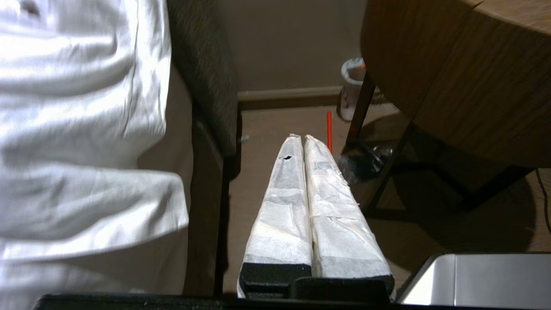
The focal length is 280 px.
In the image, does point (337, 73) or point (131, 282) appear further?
point (337, 73)

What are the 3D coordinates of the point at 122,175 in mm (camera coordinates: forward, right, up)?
(220, -124, -14)

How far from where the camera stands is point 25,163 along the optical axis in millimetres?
173

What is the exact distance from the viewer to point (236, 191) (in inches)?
32.74

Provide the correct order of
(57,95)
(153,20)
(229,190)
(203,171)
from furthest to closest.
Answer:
(229,190), (203,171), (153,20), (57,95)

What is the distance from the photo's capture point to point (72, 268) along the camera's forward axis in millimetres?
199

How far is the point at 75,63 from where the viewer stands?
0.227 metres

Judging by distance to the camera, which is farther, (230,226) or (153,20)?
(230,226)

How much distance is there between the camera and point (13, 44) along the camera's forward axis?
200 mm

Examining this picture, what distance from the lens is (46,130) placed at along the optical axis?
0.613 feet

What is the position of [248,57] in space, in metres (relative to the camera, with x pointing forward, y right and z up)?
(0.793, -0.083, 0.291)

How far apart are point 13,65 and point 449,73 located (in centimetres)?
36.7

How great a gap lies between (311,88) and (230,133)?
0.356m

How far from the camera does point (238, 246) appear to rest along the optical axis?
739 millimetres

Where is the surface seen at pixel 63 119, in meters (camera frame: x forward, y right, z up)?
(0.199, -0.156, 0.028)

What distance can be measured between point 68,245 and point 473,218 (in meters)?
0.862

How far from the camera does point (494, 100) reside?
0.263 meters

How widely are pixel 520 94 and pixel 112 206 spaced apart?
14.03 inches

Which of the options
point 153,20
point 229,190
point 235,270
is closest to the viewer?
point 153,20

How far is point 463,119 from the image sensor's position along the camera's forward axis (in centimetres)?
30.0

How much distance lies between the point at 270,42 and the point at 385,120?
1.467 ft

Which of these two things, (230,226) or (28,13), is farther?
(230,226)

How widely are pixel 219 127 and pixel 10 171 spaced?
1.543ft
